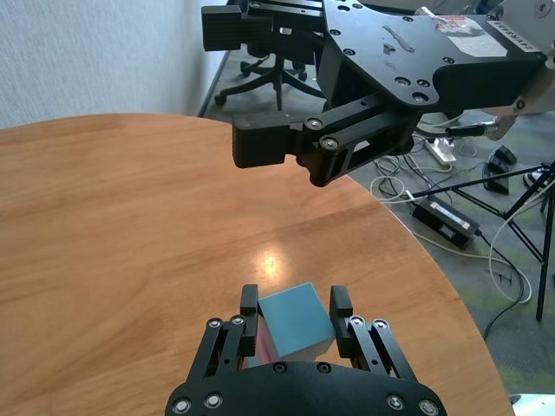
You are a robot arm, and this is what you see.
Prompt: Determine whether the point at 287,23 is located at a distance greater than 300 mm from the camera.
Response: Nope

Prompt: What's farther from the viewpoint: the point at 218,62 or the point at 208,341?
Response: The point at 218,62

Prompt: The point at 216,276 or the point at 230,121, farther from camera?
Response: The point at 230,121

Prompt: Depth of the point at 455,367 from the viewer?
Response: 249 mm

Prompt: Tell me the distance from the viewpoint to the point at 35,376.
Response: 219 mm

